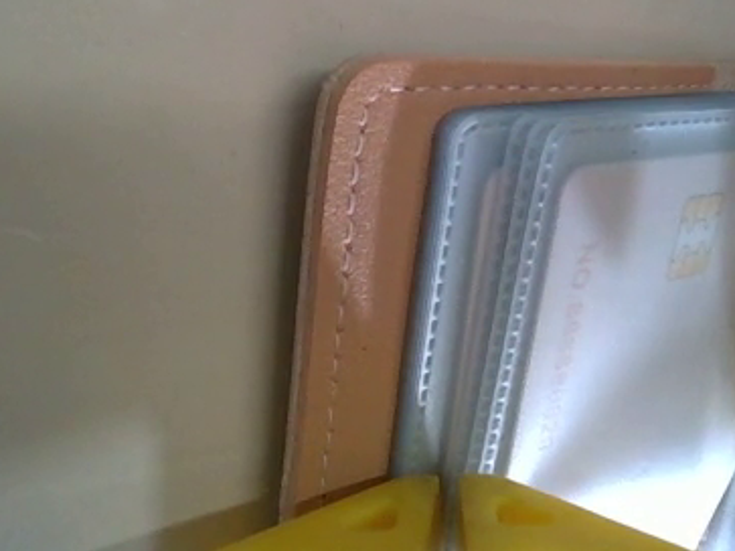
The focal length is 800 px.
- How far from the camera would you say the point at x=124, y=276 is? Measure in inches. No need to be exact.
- The point at x=124, y=276 sits about 3 inches away.
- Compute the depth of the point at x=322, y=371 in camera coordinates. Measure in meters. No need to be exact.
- 0.08 meters or so.
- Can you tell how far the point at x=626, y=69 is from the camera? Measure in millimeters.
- Roughly 91 millimeters.
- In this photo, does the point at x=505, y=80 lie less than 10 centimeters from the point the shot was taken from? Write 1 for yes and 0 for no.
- 1
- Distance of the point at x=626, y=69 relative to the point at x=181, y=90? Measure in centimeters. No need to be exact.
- roughly 5 centimeters
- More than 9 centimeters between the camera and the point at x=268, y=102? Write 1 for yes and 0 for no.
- 0
